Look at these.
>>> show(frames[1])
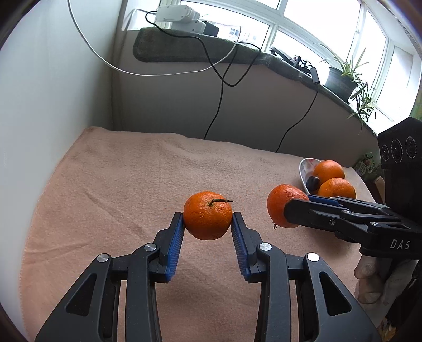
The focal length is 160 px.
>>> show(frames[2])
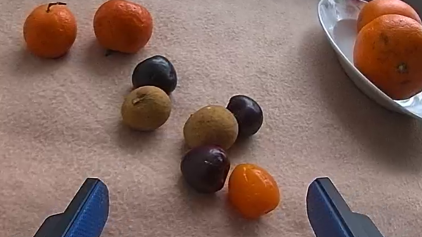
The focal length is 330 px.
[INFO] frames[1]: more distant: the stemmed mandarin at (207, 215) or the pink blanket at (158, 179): The pink blanket
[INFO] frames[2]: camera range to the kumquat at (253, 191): 0.150 m
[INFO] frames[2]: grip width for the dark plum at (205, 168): 0.024 m
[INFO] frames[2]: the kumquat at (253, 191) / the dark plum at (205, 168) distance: 0.025 m
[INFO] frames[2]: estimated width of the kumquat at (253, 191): 0.025 m
